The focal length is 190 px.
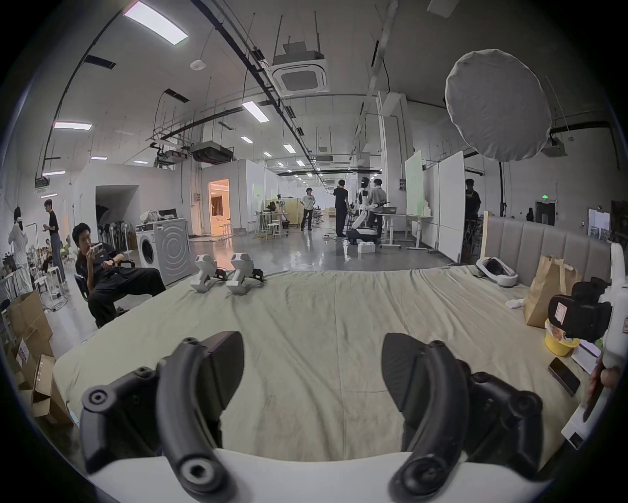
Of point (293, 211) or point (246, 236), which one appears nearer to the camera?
point (246, 236)

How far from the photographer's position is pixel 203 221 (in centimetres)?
678.2

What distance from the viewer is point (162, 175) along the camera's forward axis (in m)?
5.111

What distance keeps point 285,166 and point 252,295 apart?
774.1 cm

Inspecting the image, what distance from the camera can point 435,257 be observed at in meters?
3.018

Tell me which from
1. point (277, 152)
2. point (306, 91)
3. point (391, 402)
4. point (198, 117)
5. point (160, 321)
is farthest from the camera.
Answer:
point (277, 152)

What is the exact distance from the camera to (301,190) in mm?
7295

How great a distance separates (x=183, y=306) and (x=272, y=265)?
8.109 ft

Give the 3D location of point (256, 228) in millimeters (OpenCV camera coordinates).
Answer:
(-2257, -954, 7014)

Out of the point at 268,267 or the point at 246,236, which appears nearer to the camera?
the point at 268,267

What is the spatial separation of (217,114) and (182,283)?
17.376 ft

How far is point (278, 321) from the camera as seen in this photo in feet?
1.909

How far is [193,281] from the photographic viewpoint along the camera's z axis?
798mm

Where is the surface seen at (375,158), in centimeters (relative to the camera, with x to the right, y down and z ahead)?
(245.8, -375.1, 655.3)

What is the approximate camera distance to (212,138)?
547.0 centimetres

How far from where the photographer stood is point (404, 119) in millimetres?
4828

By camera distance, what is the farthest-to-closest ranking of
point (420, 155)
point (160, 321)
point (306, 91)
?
1. point (420, 155)
2. point (306, 91)
3. point (160, 321)

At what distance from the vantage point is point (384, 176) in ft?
18.419

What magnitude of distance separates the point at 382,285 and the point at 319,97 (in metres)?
6.976

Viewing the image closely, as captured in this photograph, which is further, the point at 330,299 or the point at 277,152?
the point at 277,152

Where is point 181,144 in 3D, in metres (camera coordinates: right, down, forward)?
(-5.027, -4.089, 5.113)

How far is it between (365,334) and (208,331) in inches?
19.39

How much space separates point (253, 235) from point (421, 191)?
17.129ft
